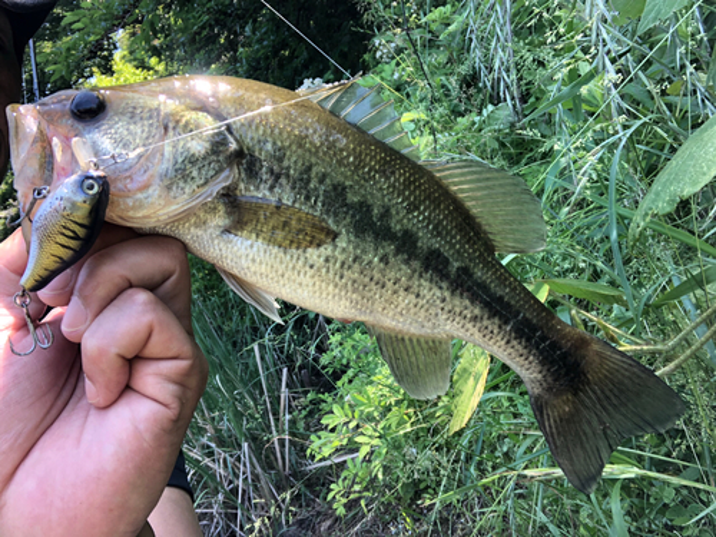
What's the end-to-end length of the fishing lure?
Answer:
~7 centimetres
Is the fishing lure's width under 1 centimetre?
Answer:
no
